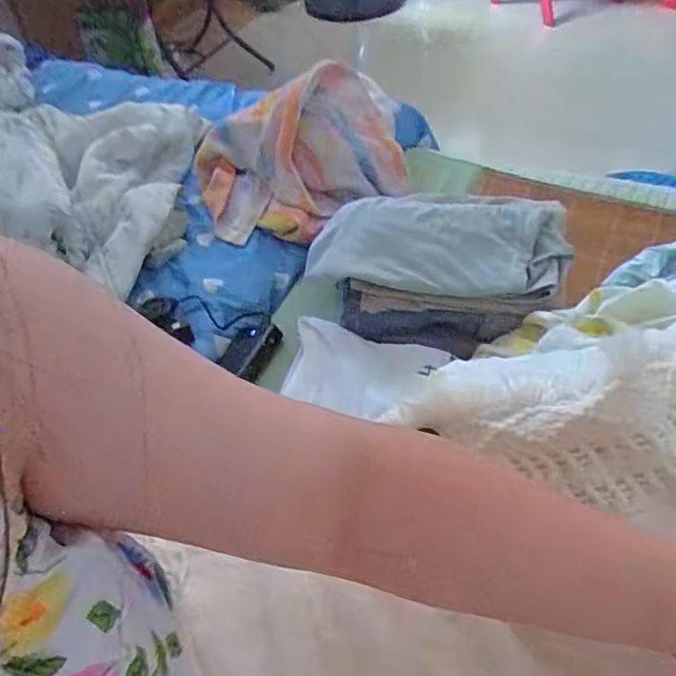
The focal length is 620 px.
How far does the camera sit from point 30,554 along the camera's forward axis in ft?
0.796

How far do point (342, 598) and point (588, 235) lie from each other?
79.4cm

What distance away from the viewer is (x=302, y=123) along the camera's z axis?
95.8 cm

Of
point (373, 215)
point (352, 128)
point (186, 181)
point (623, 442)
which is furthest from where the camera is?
point (186, 181)

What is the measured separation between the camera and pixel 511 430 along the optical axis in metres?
0.427

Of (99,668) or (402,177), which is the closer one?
(99,668)

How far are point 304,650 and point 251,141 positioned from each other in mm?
835

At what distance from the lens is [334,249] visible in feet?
2.536

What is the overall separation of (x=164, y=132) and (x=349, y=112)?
365 mm

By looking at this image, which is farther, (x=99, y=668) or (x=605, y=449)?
(x=605, y=449)

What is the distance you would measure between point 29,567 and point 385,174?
2.845 feet

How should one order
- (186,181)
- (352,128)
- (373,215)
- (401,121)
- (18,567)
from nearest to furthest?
(18,567) < (373,215) < (352,128) < (186,181) < (401,121)

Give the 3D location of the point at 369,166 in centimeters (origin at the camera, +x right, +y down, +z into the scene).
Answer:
(4.9, -26.9, 97.5)

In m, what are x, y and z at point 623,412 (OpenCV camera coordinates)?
(0.179, 0.047, 0.389)

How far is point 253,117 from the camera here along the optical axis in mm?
1026

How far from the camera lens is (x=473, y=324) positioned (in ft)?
2.471

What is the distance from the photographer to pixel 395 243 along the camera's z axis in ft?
2.485

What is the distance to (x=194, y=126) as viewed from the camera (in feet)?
3.852

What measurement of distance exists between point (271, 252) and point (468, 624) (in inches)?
26.63

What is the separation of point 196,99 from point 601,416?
1.266m

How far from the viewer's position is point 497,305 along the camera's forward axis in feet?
2.356

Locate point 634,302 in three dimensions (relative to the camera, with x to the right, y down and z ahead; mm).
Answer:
(284, -34, 594)

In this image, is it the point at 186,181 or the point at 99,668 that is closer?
the point at 99,668
